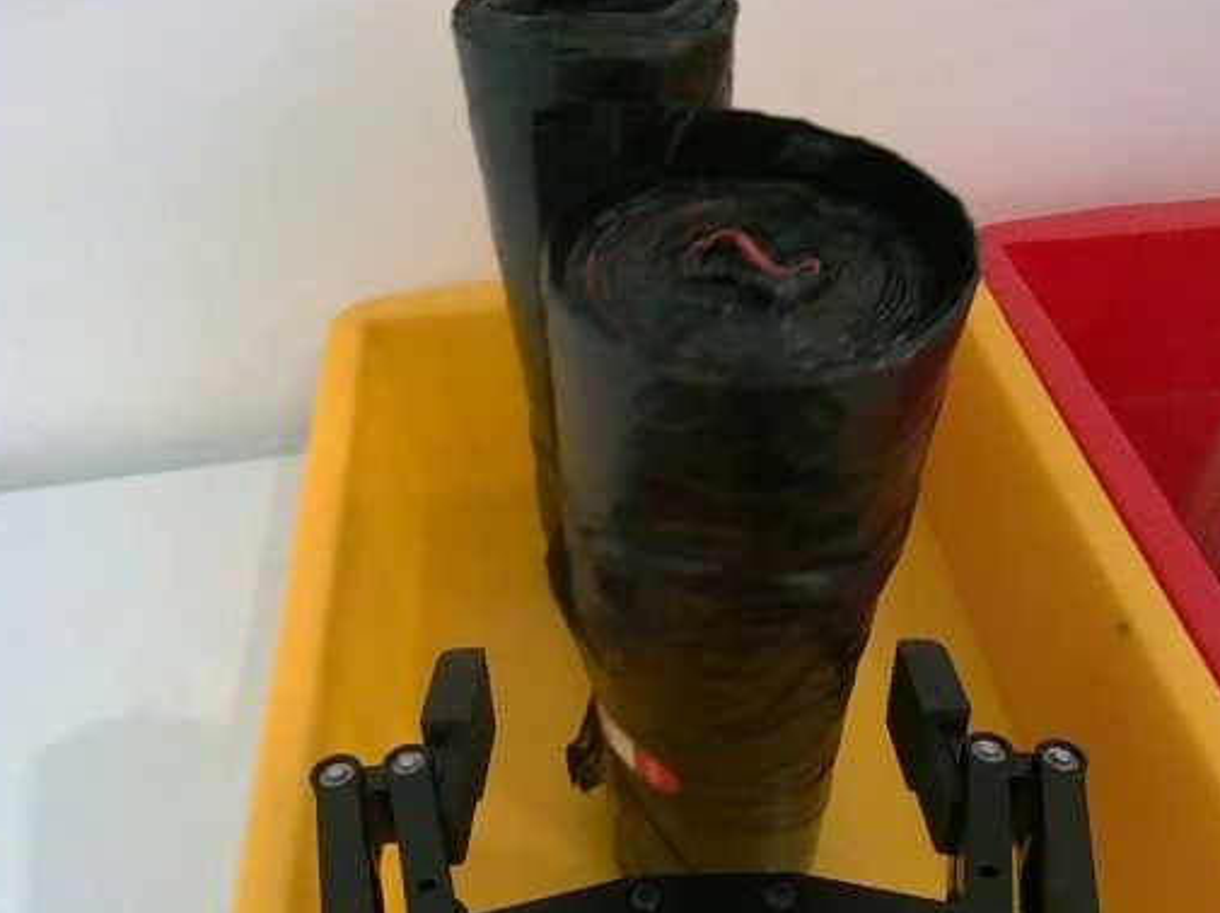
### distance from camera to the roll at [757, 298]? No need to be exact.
The depth of the roll at [757, 298] is 10 cm.

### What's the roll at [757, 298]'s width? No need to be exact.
The roll at [757, 298] is approximately 5 cm in width.

